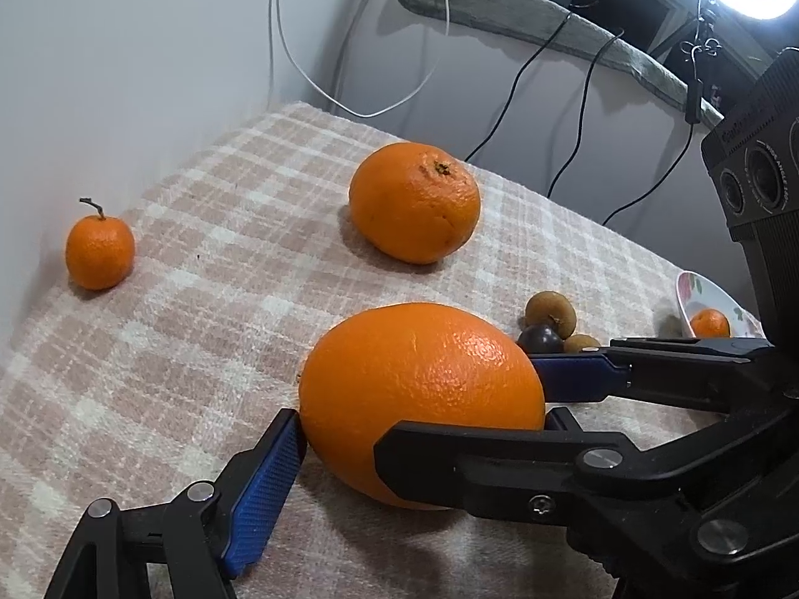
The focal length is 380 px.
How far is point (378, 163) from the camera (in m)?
0.186
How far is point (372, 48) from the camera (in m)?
0.409
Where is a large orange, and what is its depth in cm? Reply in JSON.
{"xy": [421, 389], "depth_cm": 9.5}
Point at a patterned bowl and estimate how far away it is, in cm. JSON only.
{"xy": [691, 293], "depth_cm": 27.9}
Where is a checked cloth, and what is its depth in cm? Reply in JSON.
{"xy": [171, 346], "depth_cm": 12.8}
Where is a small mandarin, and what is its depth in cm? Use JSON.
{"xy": [100, 252], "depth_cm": 12.0}
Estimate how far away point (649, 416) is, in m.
0.195
